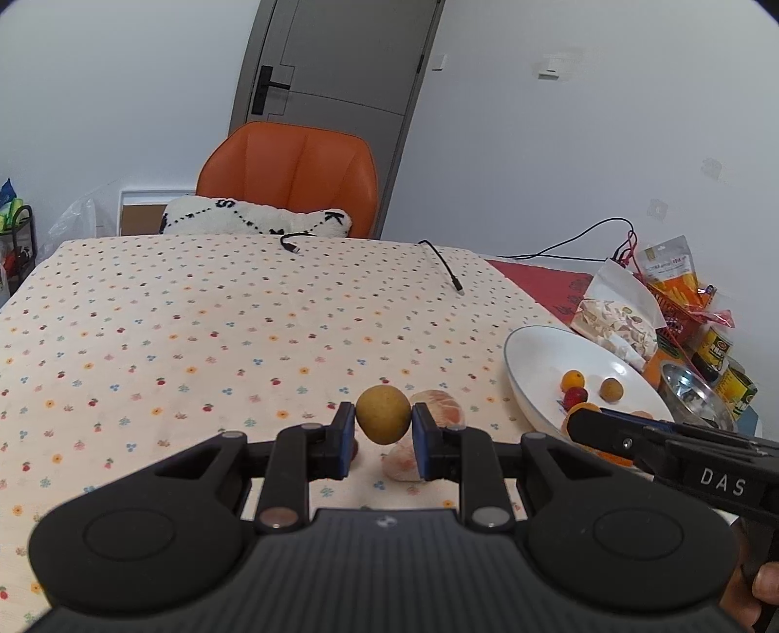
**How much jaw opening does the tan longan require? (Unit: mm) Leave out the unit.**
23

**What's the depth of the tablecloth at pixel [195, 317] in this frame? (Unit: mm) Leave out the unit.**
302

